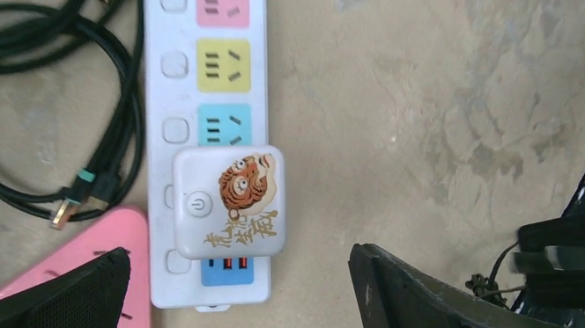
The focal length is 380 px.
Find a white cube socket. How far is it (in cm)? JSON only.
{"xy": [228, 177], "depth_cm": 18.4}
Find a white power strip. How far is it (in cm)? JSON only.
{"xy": [204, 10], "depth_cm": 23.9}
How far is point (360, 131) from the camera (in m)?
0.286
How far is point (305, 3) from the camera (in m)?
0.279
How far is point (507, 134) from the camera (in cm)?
30.4
